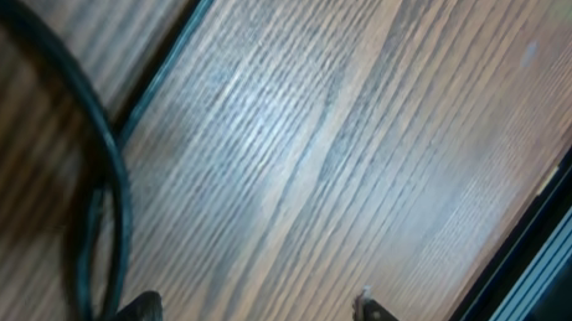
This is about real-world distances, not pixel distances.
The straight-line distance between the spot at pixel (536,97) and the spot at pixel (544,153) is 50 millimetres.
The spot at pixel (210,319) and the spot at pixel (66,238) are 64 millimetres apart.
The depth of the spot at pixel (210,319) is 144 millimetres.
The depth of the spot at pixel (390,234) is 188 millimetres.
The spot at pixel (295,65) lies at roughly 121 millimetres from the camera.
